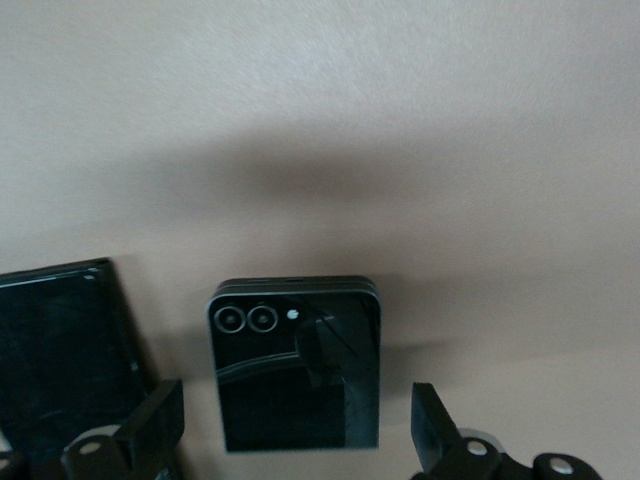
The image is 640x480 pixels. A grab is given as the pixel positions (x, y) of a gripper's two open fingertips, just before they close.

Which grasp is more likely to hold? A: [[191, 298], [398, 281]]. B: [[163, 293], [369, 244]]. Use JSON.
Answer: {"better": "A", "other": "slips"}

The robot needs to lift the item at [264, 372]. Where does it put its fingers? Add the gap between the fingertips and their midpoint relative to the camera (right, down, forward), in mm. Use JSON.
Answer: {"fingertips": [[199, 366], [397, 359]], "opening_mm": 90, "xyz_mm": [-11, 54, 176]}

